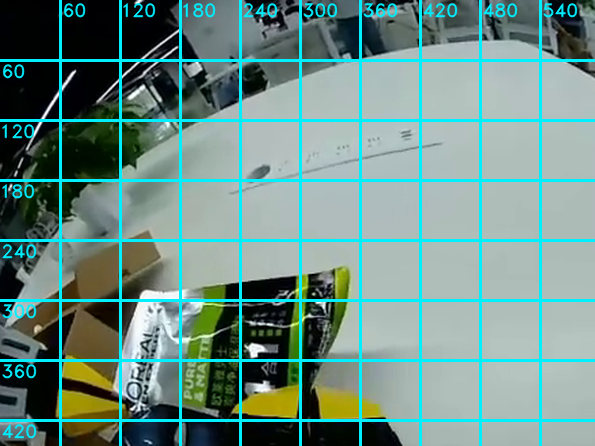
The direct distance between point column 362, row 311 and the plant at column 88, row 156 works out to 0.623 m.
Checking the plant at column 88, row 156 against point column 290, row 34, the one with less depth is the plant at column 88, row 156.
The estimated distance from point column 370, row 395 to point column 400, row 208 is 0.165 m.
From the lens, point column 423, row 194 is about 0.251 m away.
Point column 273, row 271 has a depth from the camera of 0.260 m.
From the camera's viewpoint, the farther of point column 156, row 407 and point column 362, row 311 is point column 362, row 311.
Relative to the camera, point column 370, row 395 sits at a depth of 0.146 m.
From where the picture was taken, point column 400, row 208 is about 0.251 m away.
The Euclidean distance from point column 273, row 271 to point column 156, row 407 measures 0.158 m.
